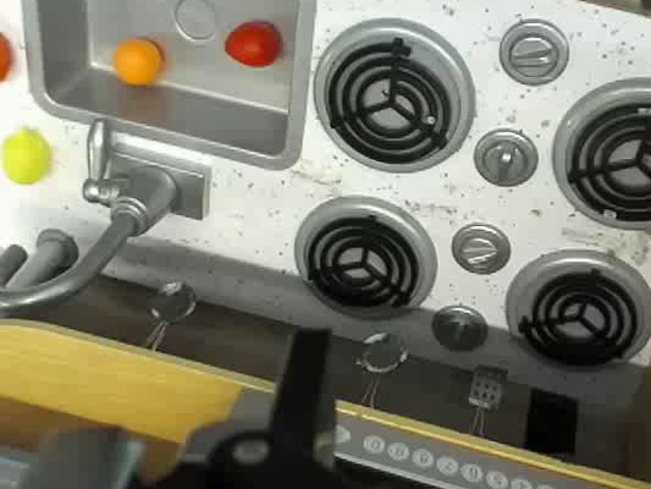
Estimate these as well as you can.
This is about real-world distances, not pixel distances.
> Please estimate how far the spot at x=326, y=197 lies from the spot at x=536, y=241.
7.2 inches
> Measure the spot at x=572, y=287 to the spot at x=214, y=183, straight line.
12.8 inches
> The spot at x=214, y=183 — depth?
31.7 inches
